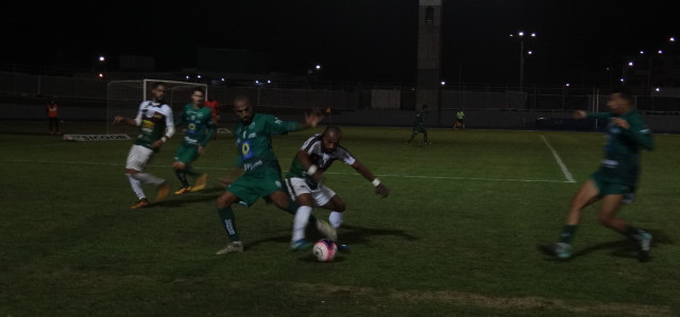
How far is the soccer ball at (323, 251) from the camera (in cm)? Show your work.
Edge pixels: (311, 249), (337, 249)
Actual size ≈ 27.8 cm
Size in the image = 337 − 311 = 26 px
Focal length ≈ 680 px
Distance from the camera = focal length × actual size / size in the image = 680 × 27.8 / 26 = 727.1 cm
